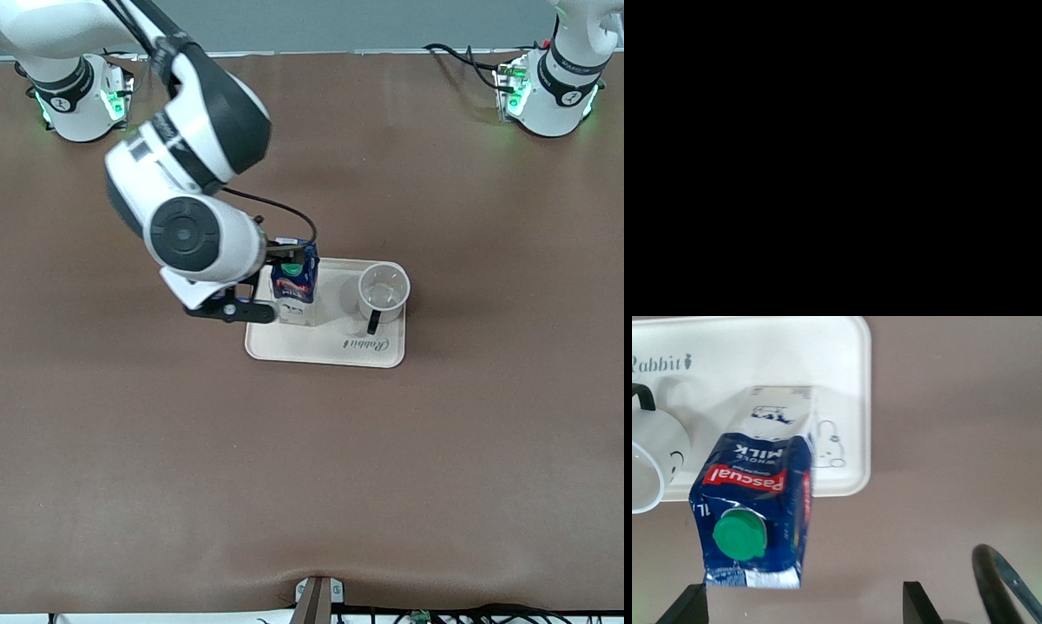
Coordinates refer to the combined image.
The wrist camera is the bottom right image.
- Sideways, where's the milk at column 758, row 508 compared to the fingertips? In mm, please.
- It comes to 30mm to the left.
- Alignment to the cream tray at column 722, row 341, two components please: lateral and vertical. In mm, please.
- Correction is 96mm to the left and 168mm up.
- if the hand moves 100mm straight ahead, does it still fall short of the milk at column 758, row 508
Yes or no?
- no
